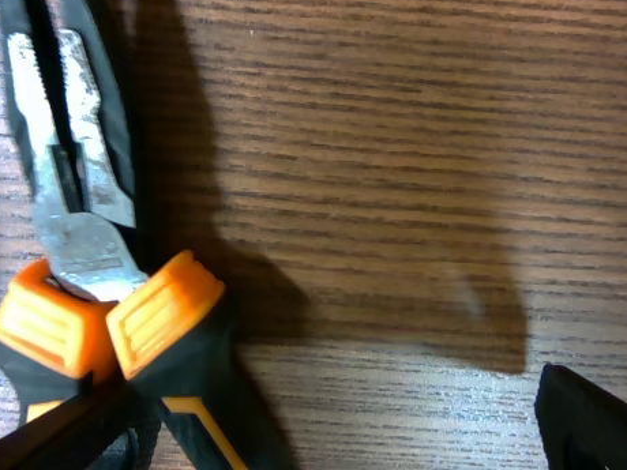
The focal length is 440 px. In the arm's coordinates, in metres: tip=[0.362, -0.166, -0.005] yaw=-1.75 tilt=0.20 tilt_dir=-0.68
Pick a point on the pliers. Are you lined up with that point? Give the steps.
Pliers: at (101, 326)
Where the gripper would land: (346, 361)
Error right in the picture ≈ -0.046 m
Error up in the picture ≈ 0.018 m
Picture right, in the arm's axes = (cos(yaw), sin(yaw)) = (cos(-1.75), sin(-1.75)) = (-0.178, -0.984)
Picture up, in the arm's axes = (-sin(yaw), cos(yaw)) = (0.984, -0.178)
Move = error right × picture right + error up × picture up = -0.046 × (-0.178, -0.984) + 0.018 × (0.984, -0.178) = (0.026, 0.042) m
New position = tip + move = (0.362, -0.166) + (0.026, 0.042) = (0.388, -0.124) m
Distance to move = √(0.026² + 0.042²) = 0.049 m
Lined up (within 0.02 m)? 0.049 ≥ 0.02, so no
